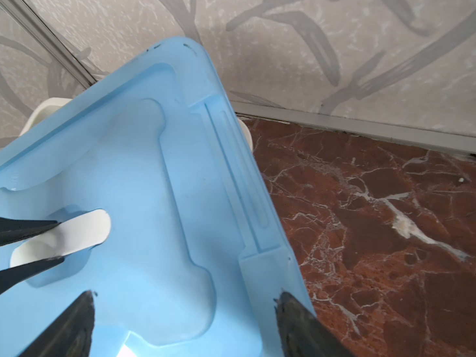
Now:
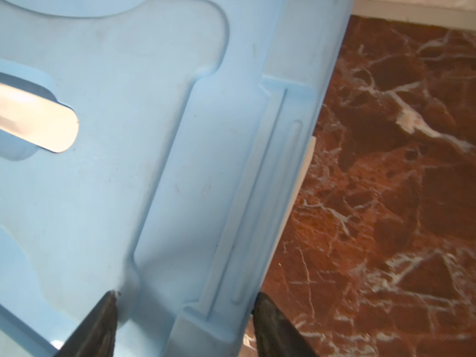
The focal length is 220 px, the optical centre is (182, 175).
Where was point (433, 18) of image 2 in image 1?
[412, 139]
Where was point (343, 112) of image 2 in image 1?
[342, 214]
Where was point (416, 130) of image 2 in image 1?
[411, 235]
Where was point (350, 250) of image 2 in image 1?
[363, 351]
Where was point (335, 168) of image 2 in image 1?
[340, 265]
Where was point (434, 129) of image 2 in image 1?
[429, 237]
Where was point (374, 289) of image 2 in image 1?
out of view
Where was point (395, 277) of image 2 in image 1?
out of view
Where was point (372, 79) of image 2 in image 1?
[366, 187]
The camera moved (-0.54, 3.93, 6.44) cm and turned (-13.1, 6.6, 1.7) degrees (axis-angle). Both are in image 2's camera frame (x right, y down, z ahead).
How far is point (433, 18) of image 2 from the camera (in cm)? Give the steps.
Same point in image 1: (412, 139)
Lens distortion: small, but non-square pixels can throw off triangulation
Depth ≈ 24.1 cm
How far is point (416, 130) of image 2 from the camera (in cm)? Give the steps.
Same point in image 1: (411, 235)
Lens distortion: small
Corrected for the turn = (411, 235) rotated by (13.1, -6.6, -1.7) degrees = (359, 174)
Parallax in x = 359 - 416 = -57 px
Pixels from centre = 359 - 182 = 177 px
Depth = (focal length · move right - pixels from centre · move ahead) / parallax = (220 · (-0.54) - 177 · 6.44) / (-57) = (-118.8 - 1139.88) / (-57) = -1258.68 / (-57) = 22.1 cm
